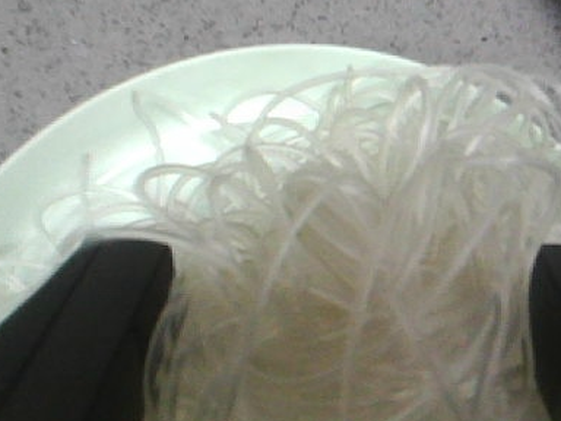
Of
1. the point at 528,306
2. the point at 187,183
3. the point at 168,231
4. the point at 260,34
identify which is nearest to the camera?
the point at 528,306

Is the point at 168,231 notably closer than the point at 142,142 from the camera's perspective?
Yes

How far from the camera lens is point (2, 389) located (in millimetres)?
81

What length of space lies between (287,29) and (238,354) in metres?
0.127

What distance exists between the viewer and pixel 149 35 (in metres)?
0.223

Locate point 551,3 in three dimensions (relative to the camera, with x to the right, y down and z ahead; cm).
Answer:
(8.7, -6.6, 22.0)

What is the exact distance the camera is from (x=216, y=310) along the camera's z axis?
0.419 ft

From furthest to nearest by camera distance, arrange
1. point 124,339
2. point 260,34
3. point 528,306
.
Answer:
point 260,34
point 528,306
point 124,339

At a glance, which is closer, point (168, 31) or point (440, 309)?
point (440, 309)

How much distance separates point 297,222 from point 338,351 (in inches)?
0.99

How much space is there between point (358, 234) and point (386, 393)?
27 millimetres

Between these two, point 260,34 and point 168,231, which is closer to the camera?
point 168,231

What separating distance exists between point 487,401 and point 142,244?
0.058 metres

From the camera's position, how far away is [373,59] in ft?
0.628

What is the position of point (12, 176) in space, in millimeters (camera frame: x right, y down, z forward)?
(-66, -9, 187)

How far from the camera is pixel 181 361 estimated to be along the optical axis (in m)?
0.123

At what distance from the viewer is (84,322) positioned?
0.092 metres

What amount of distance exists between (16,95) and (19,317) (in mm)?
140

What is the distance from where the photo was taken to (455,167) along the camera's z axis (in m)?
0.135

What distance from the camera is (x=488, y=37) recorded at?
0.710 feet

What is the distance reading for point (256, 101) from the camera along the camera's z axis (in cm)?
20.0

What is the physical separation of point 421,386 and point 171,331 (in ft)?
0.132

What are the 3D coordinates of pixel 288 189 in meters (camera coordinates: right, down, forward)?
(0.002, -0.004, 0.141)
